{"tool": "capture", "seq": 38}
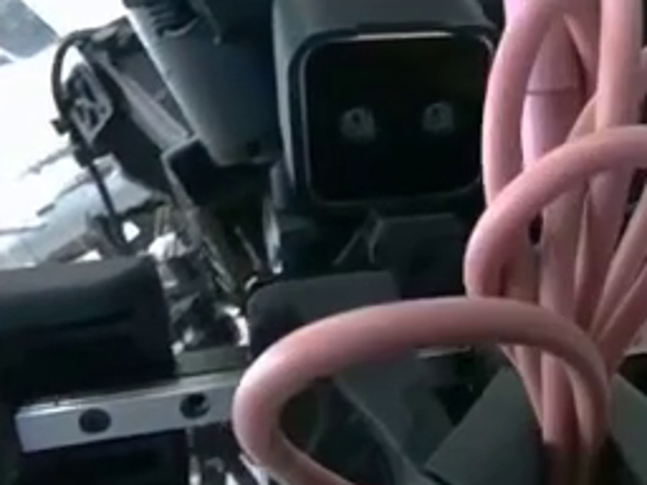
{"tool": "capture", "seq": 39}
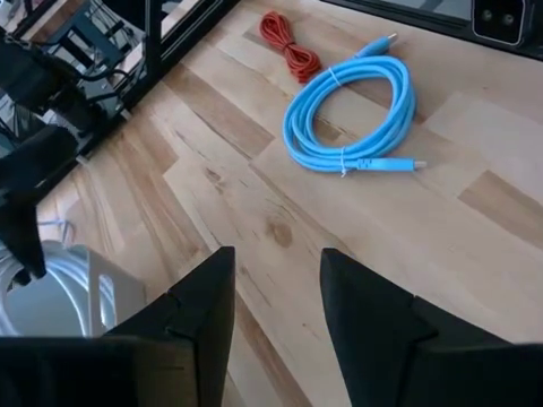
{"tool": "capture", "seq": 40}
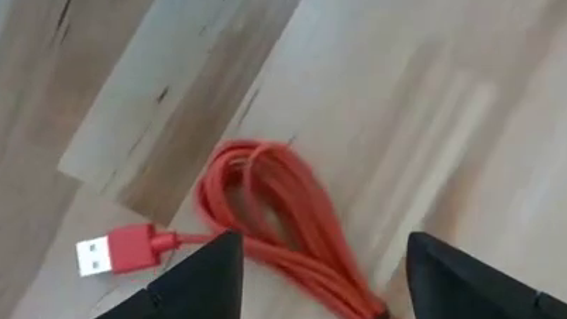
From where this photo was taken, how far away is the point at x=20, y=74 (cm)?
15.2

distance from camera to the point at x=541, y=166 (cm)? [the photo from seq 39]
26.8

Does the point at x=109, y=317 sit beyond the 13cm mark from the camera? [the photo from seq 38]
Yes.

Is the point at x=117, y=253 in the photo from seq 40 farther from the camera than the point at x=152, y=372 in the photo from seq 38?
No.

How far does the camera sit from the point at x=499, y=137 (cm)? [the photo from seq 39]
29.3

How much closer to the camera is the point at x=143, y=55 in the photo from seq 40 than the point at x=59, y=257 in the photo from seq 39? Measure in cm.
16.8

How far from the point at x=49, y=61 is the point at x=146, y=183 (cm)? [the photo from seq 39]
24.2

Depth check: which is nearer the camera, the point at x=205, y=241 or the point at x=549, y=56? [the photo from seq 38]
point at x=549, y=56

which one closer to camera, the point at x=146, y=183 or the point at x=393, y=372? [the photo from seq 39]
point at x=393, y=372

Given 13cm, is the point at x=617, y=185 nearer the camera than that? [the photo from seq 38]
Yes.

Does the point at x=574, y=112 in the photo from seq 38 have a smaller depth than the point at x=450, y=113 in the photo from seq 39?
Yes.

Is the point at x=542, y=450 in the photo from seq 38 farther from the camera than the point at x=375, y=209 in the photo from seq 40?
No.

